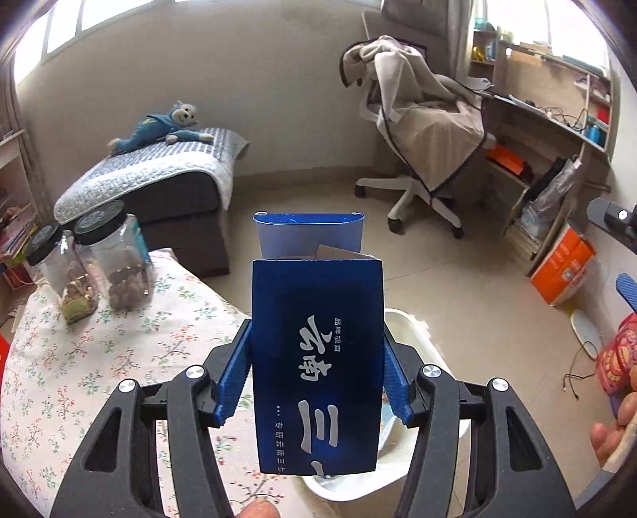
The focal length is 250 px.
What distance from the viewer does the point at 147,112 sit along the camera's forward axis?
75.5 centimetres

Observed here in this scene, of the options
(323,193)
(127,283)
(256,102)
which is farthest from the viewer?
(323,193)

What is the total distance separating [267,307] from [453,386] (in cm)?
7.8

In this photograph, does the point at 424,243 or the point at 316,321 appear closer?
the point at 316,321

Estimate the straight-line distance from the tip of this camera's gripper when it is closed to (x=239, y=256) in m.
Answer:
0.75

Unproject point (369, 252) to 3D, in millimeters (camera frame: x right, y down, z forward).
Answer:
(205, -42, 883)

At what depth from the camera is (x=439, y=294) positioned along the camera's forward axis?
29.20 inches

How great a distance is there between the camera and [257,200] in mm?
1138

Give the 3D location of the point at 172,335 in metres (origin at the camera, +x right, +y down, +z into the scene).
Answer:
(-0.202, 0.102, 0.301)

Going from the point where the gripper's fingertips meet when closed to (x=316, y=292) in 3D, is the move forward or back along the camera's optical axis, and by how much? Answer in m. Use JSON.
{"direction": "back", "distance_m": 0.031}

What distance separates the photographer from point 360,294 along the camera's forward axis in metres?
0.10

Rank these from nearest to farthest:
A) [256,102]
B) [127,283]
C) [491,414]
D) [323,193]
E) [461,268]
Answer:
[491,414] < [127,283] < [461,268] < [256,102] < [323,193]

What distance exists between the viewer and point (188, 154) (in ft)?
1.71

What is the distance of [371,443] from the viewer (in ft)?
0.29

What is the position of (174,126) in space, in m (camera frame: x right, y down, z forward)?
(-0.491, -0.483, 0.666)

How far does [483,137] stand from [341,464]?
0.99m

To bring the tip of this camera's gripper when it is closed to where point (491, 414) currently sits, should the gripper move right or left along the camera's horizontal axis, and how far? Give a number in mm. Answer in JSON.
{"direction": "right", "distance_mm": 56}

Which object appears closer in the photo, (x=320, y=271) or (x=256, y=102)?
(x=320, y=271)

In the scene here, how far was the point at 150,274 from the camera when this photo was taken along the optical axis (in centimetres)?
35.3

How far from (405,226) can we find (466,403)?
1.05 m

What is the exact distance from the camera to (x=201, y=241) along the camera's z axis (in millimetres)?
634

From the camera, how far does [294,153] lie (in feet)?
3.80

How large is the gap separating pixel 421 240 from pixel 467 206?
25.12 inches

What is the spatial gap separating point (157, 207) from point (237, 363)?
23.22 inches

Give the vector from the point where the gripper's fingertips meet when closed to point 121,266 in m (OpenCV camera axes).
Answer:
(-0.281, -0.031, 0.149)

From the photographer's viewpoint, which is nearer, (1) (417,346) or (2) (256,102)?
(1) (417,346)

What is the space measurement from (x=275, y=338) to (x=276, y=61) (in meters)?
1.19
